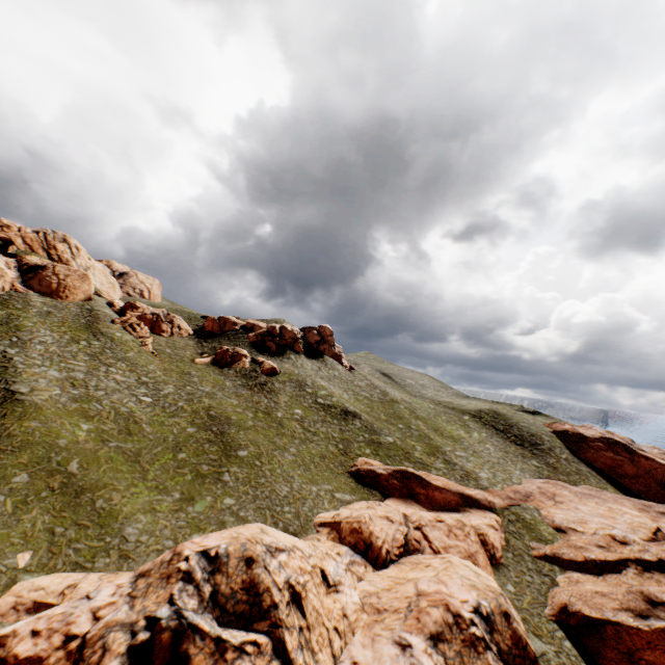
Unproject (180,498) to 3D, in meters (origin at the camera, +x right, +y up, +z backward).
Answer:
(-13.41, -14.60, -29.30)

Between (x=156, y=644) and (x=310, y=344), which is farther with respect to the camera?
(x=310, y=344)

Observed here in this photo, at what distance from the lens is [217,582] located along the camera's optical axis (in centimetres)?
1809

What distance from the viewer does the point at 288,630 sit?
1741cm

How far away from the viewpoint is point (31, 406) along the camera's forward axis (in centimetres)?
3138

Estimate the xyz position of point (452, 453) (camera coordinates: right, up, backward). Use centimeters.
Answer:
(1872, -1889, -5188)

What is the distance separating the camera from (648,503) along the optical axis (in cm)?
4853

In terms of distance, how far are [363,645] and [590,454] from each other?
210ft

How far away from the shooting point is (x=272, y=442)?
4131cm

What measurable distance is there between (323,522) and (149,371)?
33406 millimetres

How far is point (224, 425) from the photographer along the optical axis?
41781 mm

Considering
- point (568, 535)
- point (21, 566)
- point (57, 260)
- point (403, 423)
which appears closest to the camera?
point (21, 566)

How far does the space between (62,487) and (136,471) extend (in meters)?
5.48

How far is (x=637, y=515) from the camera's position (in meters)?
43.1

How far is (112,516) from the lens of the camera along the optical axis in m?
25.3

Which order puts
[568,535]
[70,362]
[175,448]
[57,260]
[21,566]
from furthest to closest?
1. [57,260]
2. [70,362]
3. [568,535]
4. [175,448]
5. [21,566]

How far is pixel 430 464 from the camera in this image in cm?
4706

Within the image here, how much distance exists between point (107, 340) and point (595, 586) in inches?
2527

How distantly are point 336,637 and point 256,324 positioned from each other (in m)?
57.2

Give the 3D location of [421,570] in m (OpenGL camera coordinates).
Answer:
(6.78, -18.21, -25.39)

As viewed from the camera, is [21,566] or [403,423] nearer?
[21,566]

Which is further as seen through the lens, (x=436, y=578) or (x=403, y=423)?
(x=403, y=423)

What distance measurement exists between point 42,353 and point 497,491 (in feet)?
195
